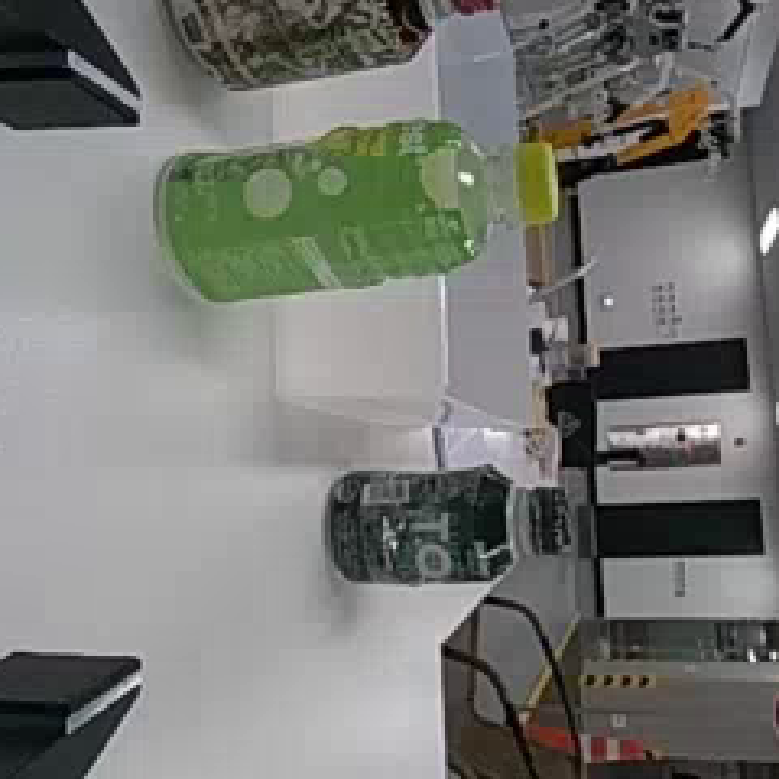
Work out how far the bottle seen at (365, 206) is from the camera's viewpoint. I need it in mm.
about 254 mm
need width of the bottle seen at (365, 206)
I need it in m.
about 0.060 m
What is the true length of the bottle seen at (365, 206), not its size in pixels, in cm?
about 15.4 cm
